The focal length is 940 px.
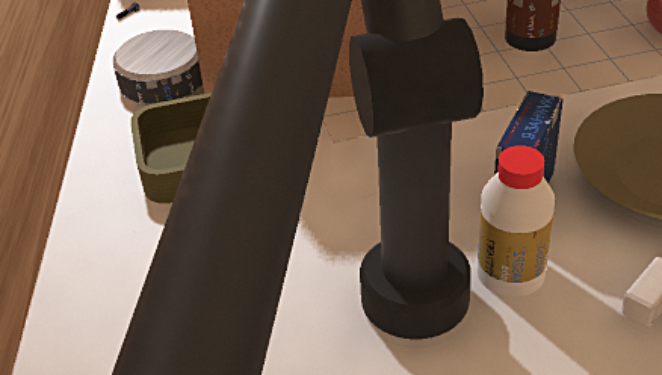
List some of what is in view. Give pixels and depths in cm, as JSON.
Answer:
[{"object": "bottle", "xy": [516, 224], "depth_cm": 63.5}]

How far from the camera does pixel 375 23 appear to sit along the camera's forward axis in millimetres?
541

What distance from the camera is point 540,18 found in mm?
892

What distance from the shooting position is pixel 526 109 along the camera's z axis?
0.72 metres

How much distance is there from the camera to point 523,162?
0.63 meters

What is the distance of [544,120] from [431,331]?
0.614ft

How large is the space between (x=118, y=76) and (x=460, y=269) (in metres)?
0.40

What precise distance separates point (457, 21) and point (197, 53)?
40.0 cm

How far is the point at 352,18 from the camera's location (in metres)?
0.82

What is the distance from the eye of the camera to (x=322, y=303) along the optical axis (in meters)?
0.69

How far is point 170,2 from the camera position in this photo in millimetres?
1035

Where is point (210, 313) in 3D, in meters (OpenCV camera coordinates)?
(-0.037, 0.039, 0.290)

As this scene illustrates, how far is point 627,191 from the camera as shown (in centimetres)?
75.0

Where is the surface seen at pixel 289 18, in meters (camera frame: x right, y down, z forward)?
(-0.017, -0.068, 0.381)
